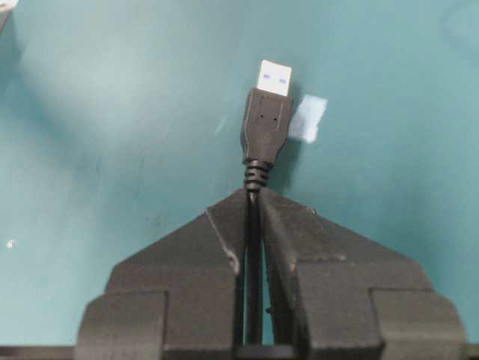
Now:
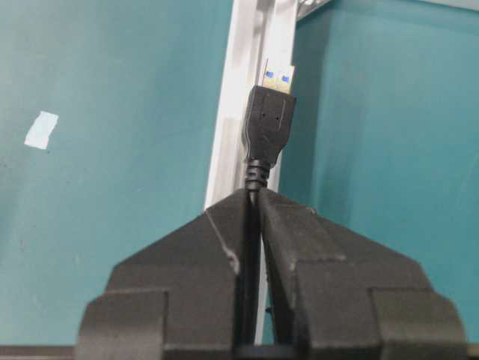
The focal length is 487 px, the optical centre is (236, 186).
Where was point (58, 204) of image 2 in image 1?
[320, 193]
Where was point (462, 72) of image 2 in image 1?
out of view
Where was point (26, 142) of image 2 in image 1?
hidden
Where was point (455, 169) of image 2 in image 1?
out of view
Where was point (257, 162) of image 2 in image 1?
moved
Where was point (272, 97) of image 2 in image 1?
moved
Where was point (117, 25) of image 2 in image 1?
out of view
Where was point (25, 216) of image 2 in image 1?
hidden
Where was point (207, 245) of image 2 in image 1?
on the gripper
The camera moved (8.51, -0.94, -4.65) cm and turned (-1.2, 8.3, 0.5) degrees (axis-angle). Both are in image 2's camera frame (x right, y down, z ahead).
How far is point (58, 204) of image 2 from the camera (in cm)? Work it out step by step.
Same point in image 1: (320, 193)
Lens distortion: small
Without the rotation = (320, 193) rotated by (1.2, -8.3, -0.5) degrees = (249, 182)
Shift in x = 249 - 58 = 191 px
Pixels from centre = 249 - 236 = 13 px
Depth = (focal length * move right - pixels from centre * move ahead) / shift = (487 * 8.51 - 13 * (-4.65)) / 191 = (4144.37 - (-60.45)) / 191 = 4204.82 / 191 = 22.0 cm
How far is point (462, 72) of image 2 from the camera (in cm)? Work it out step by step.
Same point in image 1: out of view, so can't triangulate
Depth by eye ≈ 25.3 cm
